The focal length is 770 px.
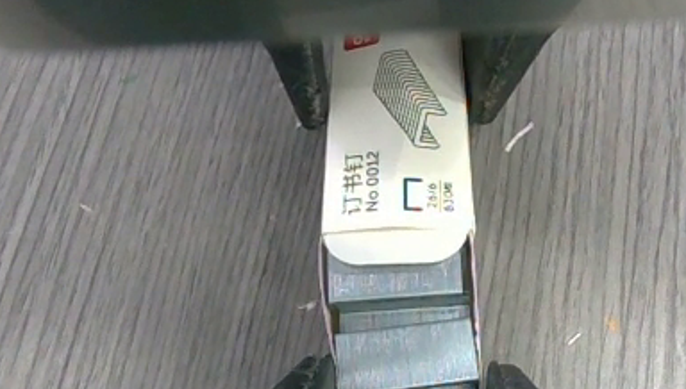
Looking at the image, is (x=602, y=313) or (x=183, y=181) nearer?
(x=602, y=313)

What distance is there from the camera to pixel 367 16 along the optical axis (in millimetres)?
64

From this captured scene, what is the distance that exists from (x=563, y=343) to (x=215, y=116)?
9.5 centimetres

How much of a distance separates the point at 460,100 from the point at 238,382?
73mm

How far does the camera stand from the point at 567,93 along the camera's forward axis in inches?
7.13

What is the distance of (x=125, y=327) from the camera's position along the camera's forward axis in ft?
0.542

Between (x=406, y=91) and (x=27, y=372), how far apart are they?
97 millimetres

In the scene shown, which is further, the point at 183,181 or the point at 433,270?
the point at 183,181

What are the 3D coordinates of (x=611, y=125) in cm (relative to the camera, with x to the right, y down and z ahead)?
(6.2, -1.6, 17.6)

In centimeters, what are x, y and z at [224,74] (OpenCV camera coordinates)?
(-2.8, -2.8, 19.2)

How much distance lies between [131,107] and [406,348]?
9.2 cm

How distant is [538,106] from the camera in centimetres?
18.0

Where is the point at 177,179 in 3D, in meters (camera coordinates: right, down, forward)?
(-0.037, -0.003, 0.180)

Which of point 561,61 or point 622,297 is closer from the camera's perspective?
point 622,297

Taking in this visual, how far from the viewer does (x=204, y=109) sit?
0.616 feet

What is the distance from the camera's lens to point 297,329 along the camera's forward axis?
0.161 metres

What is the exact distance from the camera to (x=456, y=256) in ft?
0.488

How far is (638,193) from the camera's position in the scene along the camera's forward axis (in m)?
0.168

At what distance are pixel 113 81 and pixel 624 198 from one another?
12.3 cm

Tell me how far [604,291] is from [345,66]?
0.072m

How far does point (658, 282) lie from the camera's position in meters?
0.158
